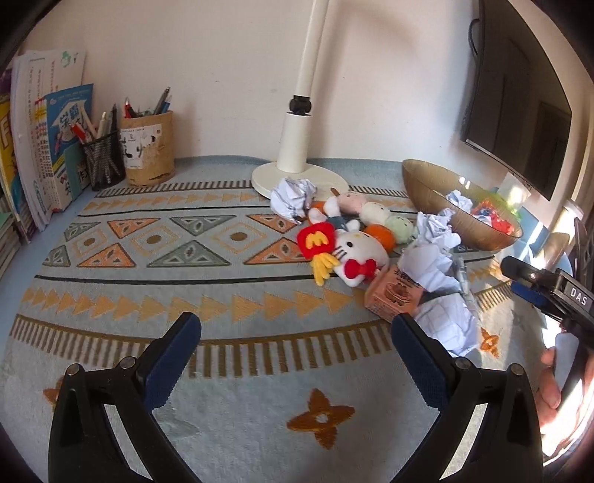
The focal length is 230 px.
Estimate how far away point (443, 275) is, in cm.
18.1
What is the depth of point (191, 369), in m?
0.129
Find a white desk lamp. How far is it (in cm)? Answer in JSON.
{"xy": [291, 163], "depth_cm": 36.3}
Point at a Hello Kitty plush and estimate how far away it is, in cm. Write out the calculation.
Location: (359, 253)
Edge pixels: (335, 234), (374, 275)
Span in the image = sqrt((374 - 335)^2 + (275 - 234)^2) = 57 px
Actual span: about 5.3 cm
Depth = focal length * actual span / span in the image = 230 * 5.3 / 57 = 21.4 cm
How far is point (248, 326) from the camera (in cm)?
16.5
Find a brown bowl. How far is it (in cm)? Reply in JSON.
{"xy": [431, 200], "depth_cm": 27.3}
